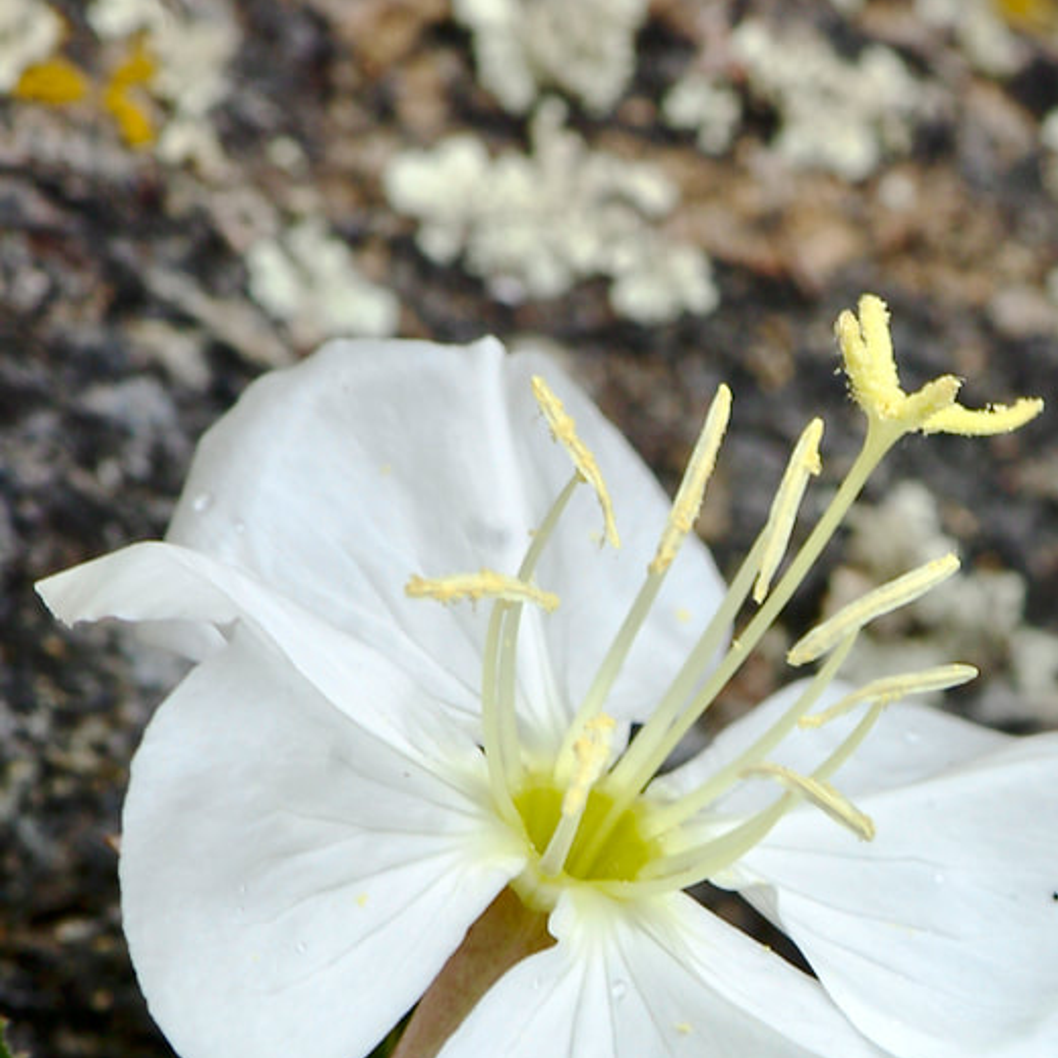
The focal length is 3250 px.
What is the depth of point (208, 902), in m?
0.195
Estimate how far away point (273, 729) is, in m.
0.200
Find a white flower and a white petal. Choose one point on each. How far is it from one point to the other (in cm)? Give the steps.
White flower: at (572, 820), depth ≈ 20.6 cm
White petal: at (436, 505), depth ≈ 22.4 cm
Difference across the image ≈ 2.5 cm
Depth difference = 22.4 - 20.6 = 1.8 cm
Total distance = sqrt(difference across the image^2 + depth difference^2) = sqrt(2.5^2 + 1.8^2) = 3.1 cm
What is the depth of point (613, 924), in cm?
21.1
